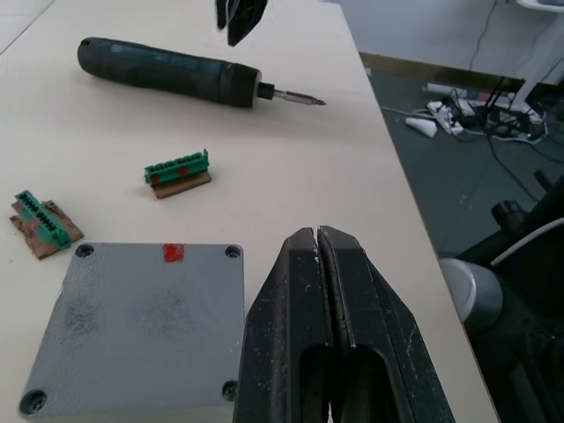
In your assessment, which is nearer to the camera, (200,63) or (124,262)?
(124,262)

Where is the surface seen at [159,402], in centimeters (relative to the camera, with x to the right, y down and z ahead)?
(-3.9, 6.1, 10.8)

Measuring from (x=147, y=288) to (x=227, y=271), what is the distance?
1.23 inches

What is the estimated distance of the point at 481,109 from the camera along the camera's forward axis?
1477 millimetres

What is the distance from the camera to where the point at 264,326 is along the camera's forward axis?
61 millimetres

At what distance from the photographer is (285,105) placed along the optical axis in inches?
12.52

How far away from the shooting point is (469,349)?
0.18 m

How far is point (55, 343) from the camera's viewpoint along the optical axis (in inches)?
4.53

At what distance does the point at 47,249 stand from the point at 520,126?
1.76m

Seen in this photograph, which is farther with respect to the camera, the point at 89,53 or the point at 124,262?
the point at 89,53

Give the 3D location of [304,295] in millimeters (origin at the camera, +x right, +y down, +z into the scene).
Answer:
(4, 16, 64)

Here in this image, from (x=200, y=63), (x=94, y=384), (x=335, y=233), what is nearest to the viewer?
(x=335, y=233)

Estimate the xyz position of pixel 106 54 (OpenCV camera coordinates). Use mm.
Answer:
(-148, -130, 287)

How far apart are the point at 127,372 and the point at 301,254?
8.0cm

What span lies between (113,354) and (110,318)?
0.01 meters

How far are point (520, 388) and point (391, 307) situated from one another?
23.4cm

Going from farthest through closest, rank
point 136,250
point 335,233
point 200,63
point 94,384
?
point 200,63 → point 136,250 → point 94,384 → point 335,233

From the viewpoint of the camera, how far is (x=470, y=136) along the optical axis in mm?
1404

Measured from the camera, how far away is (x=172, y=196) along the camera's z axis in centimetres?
23.1

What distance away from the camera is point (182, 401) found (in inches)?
4.29

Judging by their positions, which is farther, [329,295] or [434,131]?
[434,131]

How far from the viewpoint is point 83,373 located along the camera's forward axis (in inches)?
4.35

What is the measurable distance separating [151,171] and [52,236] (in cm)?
6.9
